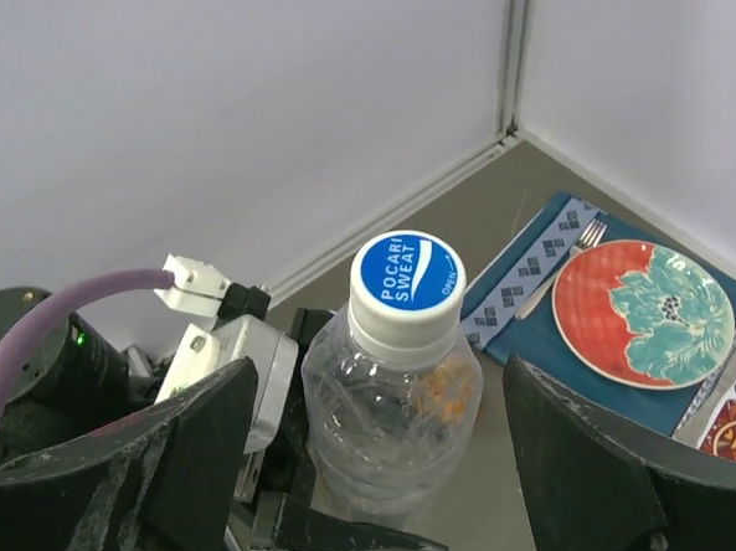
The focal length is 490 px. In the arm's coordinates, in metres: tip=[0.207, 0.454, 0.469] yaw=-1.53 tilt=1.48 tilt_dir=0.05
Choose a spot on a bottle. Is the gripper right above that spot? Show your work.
Bottle: pixel (390, 371)
Spot straight below the gripper: (379, 367)
Gap right in the image ≈ 0.005 m
Gap up in the image ≈ -0.006 m
Image right, in the arm's axes = (cos(yaw), sin(yaw)) = (cos(-1.53), sin(-1.53)) = (0.041, -0.999)
Image up, in the arm's axes = (-sin(yaw), cos(yaw)) = (0.999, 0.041)
Move = gap right × image right + gap up × image up = 0.005 × (0.041, -0.999) + (-0.006) × (0.999, 0.041) = (-0.006, -0.005) m
Goal = tip + move = (0.207, 0.454) + (-0.006, -0.005) = (0.201, 0.449) m
Length of the move = √((-0.006)² + (-0.005)²) = 0.008 m
Lined up (within 0.02 m)? 0.008 < 0.02, so yes
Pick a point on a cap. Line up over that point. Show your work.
Cap: pixel (407, 273)
Spot straight below the gripper: (379, 367)
Gap right in the image ≈ 0.011 m
Gap up in the image ≈ 0.006 m
Image right, in the arm's axes = (cos(yaw), sin(yaw)) = (cos(-1.53), sin(-1.53)) = (0.041, -0.999)
Image up, in the arm's axes = (-sin(yaw), cos(yaw)) = (0.999, 0.041)
Move = gap right × image right + gap up × image up = 0.011 × (0.041, -0.999) + 0.006 × (0.999, 0.041) = (0.006, -0.011) m
Goal = tip + move = (0.207, 0.454) + (0.006, -0.011) = (0.213, 0.443) m
Length of the move = √(0.006² + (-0.011)²) = 0.013 m
Lined up already (within 0.02 m)? 0.013 < 0.02, so yes
